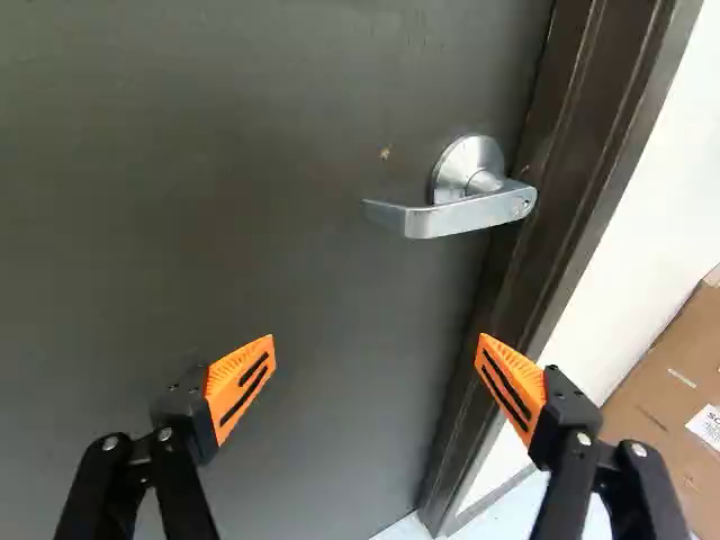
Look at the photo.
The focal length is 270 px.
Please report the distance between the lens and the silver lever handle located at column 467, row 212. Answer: In camera coordinates, the silver lever handle located at column 467, row 212 has a depth of 19.9 cm.
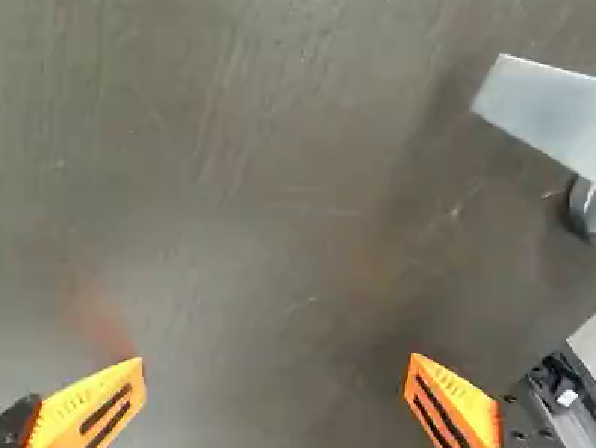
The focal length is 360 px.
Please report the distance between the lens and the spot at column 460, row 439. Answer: In camera coordinates, the spot at column 460, row 439 has a depth of 13.0 cm.
